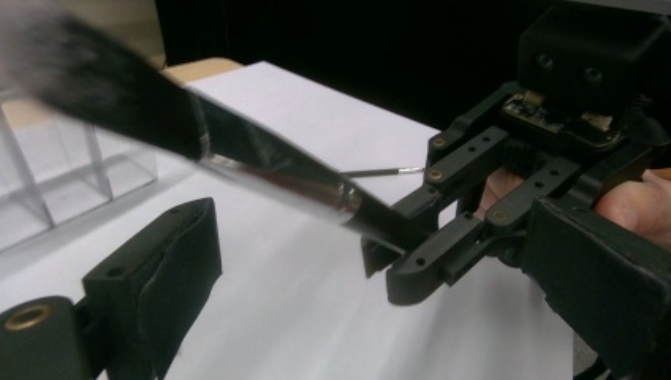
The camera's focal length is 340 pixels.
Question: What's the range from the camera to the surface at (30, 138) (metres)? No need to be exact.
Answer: 0.20 metres

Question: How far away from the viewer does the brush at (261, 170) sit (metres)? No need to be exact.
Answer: 0.06 metres

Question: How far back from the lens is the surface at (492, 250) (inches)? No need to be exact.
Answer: 5 inches

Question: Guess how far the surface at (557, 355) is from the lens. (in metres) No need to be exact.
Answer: 0.23 metres

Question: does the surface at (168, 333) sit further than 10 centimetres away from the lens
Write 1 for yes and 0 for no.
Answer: 0

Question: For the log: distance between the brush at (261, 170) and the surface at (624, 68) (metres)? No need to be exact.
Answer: 0.13 metres

